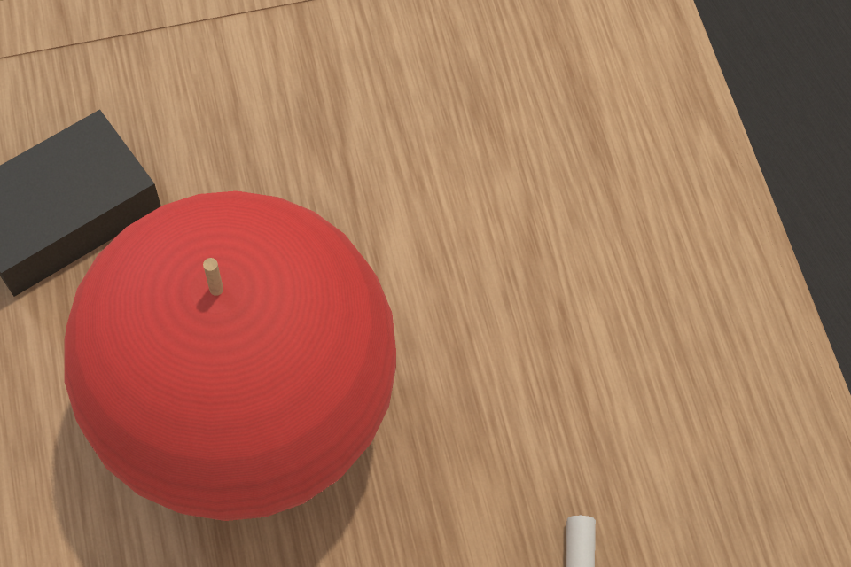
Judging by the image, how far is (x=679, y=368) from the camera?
0.326 m

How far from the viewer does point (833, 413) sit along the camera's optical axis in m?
0.323

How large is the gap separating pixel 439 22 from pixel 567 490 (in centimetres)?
12.4

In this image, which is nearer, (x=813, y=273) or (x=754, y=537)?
(x=754, y=537)

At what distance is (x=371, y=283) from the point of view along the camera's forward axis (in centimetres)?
28.5

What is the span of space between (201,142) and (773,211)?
0.445 feet

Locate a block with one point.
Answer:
(68, 200)

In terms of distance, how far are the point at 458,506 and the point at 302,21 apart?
13.0 cm

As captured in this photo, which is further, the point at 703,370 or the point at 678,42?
the point at 678,42

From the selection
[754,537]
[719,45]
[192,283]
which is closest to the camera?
[192,283]

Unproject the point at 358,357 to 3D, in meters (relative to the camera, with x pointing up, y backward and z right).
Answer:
(-0.014, -0.273, -0.012)

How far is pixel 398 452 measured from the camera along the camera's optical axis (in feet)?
1.039

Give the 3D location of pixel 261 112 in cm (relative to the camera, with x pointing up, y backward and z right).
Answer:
(4.1, -35.3, -3.9)

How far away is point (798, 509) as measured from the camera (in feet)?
1.027

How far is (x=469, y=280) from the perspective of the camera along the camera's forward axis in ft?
1.099

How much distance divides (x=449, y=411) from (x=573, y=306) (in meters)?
0.038

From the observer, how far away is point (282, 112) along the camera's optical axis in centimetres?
35.3

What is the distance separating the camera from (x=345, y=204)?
1.124ft
